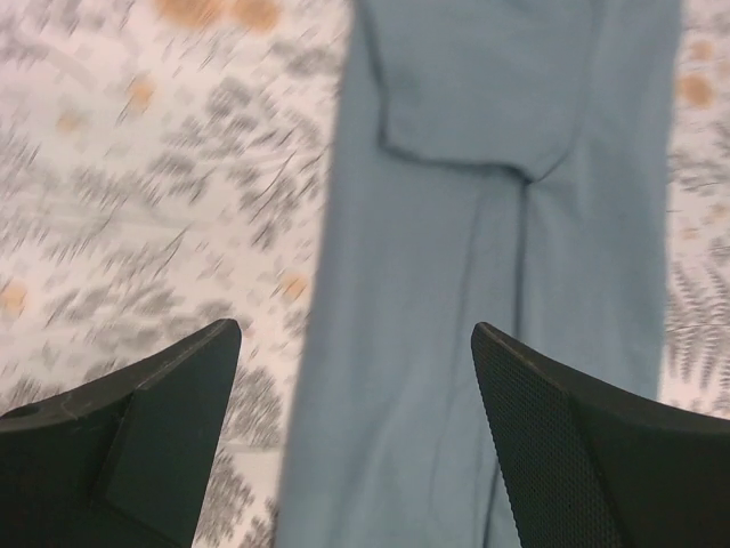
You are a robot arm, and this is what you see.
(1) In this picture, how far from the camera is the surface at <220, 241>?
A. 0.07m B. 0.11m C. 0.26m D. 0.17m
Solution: C
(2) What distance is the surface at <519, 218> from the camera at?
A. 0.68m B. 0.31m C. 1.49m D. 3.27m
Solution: B
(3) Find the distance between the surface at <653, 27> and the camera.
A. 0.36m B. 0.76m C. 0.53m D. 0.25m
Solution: A
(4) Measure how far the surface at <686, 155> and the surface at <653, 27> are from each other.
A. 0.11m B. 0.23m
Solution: A
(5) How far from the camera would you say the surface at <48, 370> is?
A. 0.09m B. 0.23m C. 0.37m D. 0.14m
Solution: B
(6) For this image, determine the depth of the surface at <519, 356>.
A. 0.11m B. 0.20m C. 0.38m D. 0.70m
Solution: A
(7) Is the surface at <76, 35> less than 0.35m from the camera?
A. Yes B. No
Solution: A
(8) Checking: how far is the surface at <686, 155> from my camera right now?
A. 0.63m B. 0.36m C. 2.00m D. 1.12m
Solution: B
